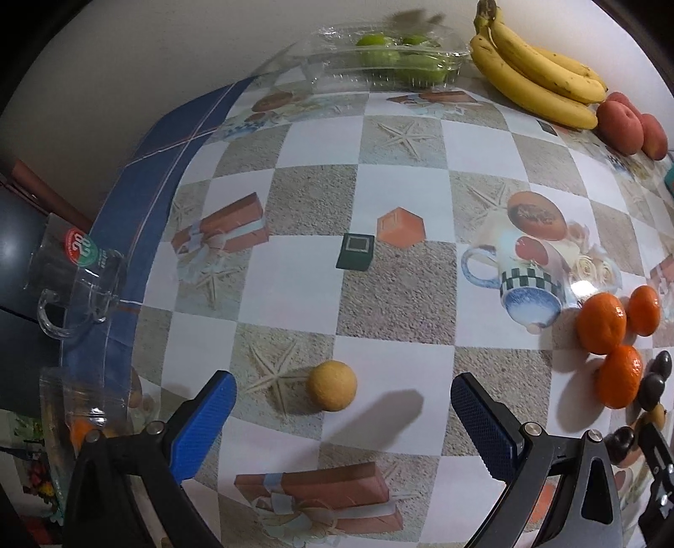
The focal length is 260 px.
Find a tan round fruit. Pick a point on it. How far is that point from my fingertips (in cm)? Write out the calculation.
Where the fingertips would meet: pixel (340, 364), depth ≈ 13.1 cm
Tan round fruit: pixel (331, 383), depth ≈ 11.7 cm
Forward = object depth - fingertip depth = 11.7 - 13.1 = -1.4 cm
Right of the fingertips ≈ -0.4 cm
Down from the fingertips ≈ 0.6 cm
Distance = sqrt(forward^2 + right^2 + down^2) = sqrt((-1.4)^2 + (-0.4)^2 + 0.6^2) = 1.6 cm
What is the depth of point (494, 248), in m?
0.14
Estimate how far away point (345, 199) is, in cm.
16.8
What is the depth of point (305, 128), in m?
0.20
